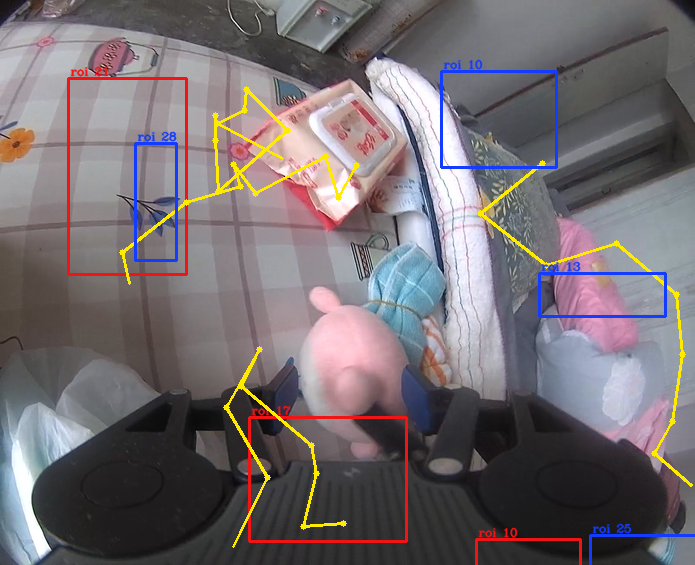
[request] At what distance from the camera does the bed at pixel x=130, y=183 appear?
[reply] 192 millimeters
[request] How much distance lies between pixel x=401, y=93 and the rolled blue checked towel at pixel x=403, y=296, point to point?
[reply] 302 millimeters
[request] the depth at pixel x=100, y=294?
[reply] 166 millimeters
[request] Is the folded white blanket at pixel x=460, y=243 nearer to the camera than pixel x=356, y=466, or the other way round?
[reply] pixel x=356, y=466
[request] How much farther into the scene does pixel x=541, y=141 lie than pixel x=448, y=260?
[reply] 2000 millimeters
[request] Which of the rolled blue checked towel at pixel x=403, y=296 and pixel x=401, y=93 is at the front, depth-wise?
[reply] the rolled blue checked towel at pixel x=403, y=296
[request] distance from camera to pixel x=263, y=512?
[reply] 48 millimeters
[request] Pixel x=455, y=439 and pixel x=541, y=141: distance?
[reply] 3206 millimeters
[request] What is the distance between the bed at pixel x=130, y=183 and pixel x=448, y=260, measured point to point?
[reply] 322 millimeters
